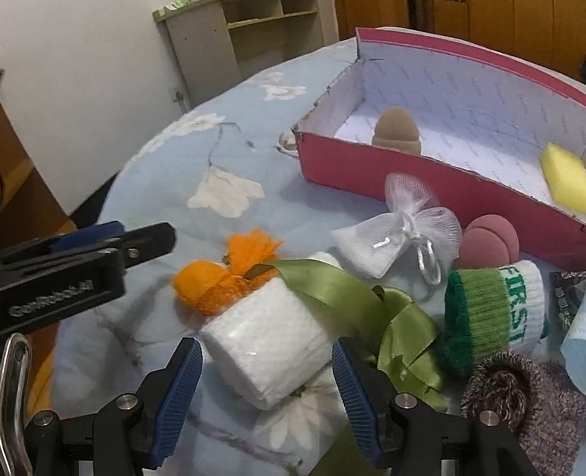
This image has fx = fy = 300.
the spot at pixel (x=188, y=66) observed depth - 1286 millimetres
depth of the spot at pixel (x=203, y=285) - 140 millimetres
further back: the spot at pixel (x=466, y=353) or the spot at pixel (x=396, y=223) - the spot at pixel (x=396, y=223)
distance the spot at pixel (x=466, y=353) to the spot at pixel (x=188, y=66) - 1618 millimetres
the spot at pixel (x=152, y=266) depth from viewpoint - 190 millimetres
